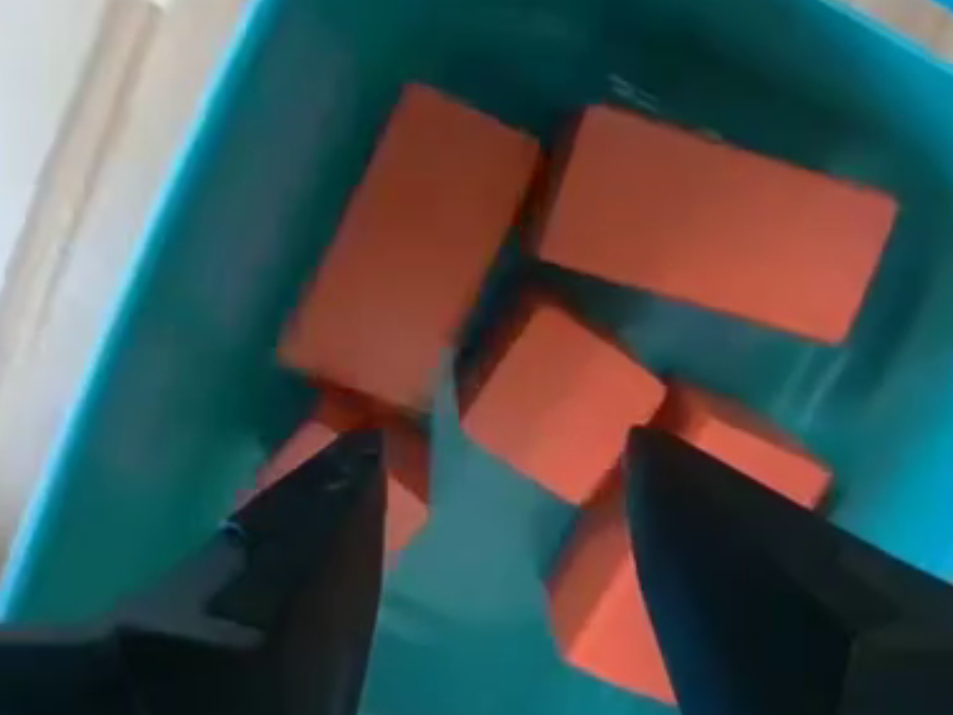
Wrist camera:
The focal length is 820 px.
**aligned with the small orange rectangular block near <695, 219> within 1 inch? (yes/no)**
No

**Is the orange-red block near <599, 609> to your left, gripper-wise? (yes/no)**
No

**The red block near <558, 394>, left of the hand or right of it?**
Right

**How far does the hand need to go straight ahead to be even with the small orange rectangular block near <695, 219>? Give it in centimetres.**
Around 5.0 centimetres

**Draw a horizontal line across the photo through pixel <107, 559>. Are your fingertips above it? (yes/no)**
Yes

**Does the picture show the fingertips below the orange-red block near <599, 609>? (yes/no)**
No

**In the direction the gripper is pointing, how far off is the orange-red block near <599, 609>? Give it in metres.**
Around 0.044 metres

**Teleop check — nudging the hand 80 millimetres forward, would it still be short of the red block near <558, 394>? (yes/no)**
No

